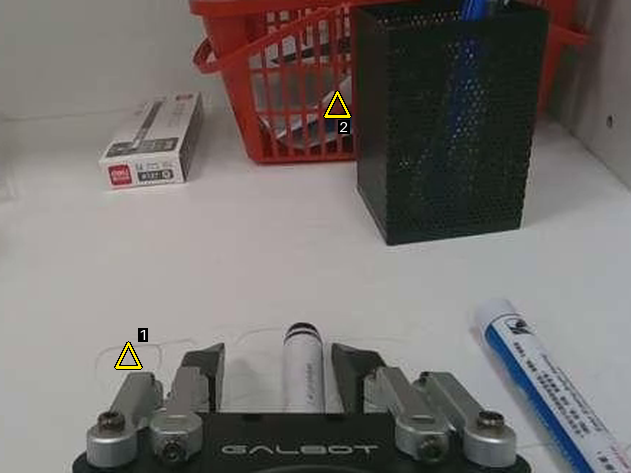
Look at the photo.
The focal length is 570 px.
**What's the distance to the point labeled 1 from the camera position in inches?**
9.4 inches

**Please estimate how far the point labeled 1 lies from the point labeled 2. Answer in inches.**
8.3 inches

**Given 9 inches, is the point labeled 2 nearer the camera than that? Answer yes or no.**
no

